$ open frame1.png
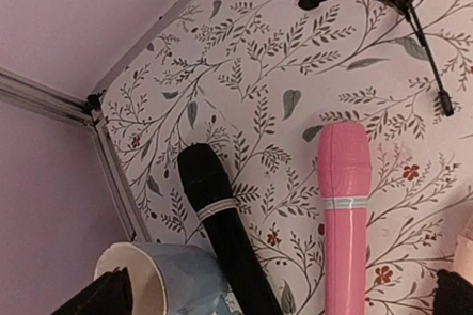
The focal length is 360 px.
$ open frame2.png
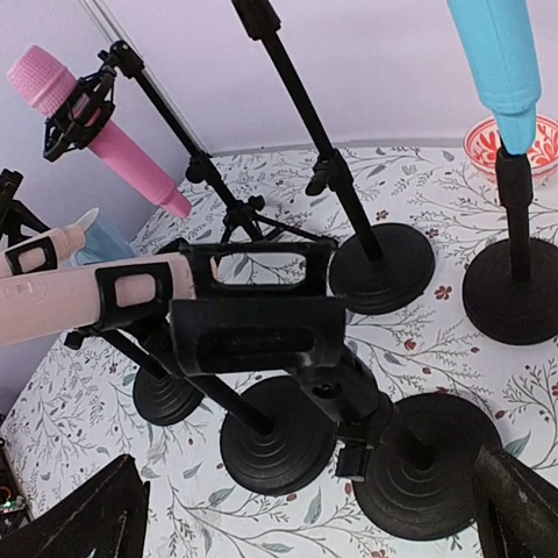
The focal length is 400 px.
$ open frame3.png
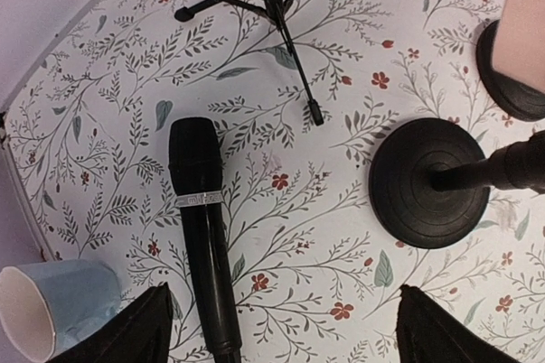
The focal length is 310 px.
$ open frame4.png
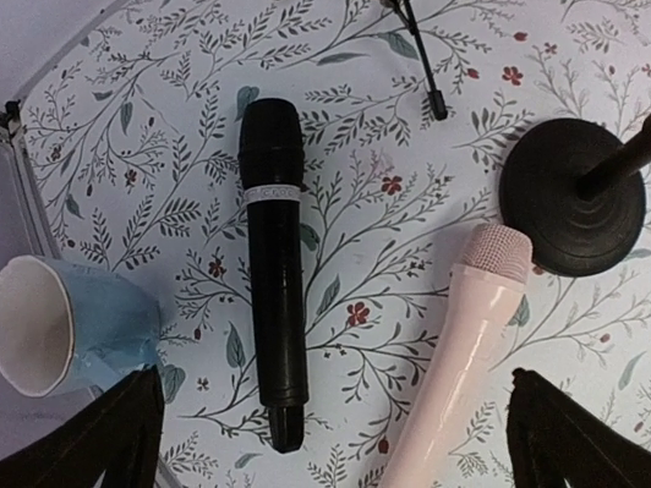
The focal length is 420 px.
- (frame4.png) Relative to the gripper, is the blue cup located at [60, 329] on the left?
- Yes.
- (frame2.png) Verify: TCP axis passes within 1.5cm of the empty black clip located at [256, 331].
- No.
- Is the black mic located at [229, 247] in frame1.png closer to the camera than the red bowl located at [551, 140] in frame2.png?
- Yes.
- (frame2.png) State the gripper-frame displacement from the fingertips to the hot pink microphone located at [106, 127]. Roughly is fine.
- 17cm to the left, 8cm up and 26cm forward.
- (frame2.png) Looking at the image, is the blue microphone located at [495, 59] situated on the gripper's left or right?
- Right.
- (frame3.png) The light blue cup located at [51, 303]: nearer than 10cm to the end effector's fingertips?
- No.
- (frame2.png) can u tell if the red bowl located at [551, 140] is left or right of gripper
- Right.
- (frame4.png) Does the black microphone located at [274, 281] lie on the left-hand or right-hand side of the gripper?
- Left.
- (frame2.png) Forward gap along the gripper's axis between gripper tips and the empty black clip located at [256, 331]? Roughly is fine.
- 2cm.
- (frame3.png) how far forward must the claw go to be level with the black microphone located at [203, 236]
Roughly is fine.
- 12cm.
